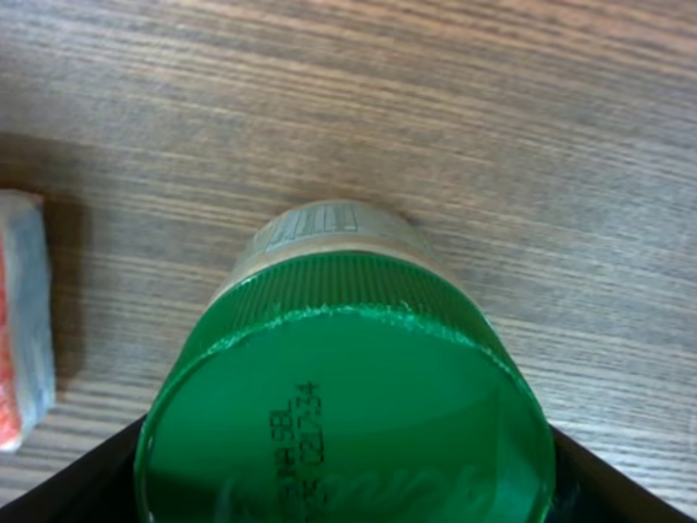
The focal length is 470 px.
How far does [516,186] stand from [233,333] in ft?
0.36

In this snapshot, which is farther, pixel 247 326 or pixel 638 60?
pixel 638 60

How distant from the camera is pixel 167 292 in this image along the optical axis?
5.92 inches

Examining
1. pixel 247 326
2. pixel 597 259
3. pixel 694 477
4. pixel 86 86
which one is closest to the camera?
pixel 247 326

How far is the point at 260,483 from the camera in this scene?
73mm

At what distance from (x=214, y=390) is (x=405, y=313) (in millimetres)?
30

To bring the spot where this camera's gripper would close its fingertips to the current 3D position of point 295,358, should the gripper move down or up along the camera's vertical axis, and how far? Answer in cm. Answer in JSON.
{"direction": "up", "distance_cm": 2.1}

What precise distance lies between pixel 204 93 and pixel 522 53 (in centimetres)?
9.1

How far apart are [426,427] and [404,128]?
0.305ft

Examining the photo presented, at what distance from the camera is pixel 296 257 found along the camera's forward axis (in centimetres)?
8.8

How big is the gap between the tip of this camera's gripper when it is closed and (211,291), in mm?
75

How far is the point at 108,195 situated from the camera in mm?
140

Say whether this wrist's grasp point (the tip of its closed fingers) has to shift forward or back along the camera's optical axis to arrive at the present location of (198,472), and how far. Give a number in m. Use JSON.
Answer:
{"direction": "back", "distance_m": 0.024}

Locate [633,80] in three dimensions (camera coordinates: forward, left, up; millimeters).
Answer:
(138, -84, 53)

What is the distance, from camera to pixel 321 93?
0.14 m

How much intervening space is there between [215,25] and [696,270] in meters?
0.17

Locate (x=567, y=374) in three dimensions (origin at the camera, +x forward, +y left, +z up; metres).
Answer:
(0.166, -0.077, -0.040)

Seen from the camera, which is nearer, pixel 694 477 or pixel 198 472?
pixel 198 472

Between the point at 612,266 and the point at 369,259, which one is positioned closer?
the point at 369,259

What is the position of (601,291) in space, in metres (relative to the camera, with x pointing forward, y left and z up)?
(0.157, -0.084, -0.010)

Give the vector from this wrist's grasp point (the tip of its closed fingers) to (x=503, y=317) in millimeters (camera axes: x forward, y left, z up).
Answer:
(63, -53, 16)

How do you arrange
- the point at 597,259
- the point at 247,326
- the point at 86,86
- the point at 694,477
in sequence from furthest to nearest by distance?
the point at 694,477 → the point at 597,259 → the point at 86,86 → the point at 247,326

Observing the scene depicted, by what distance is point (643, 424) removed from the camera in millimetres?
174

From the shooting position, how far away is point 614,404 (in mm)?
171

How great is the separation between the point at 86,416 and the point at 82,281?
1.99 inches

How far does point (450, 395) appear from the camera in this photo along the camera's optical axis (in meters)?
0.07

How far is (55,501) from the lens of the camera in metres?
0.06
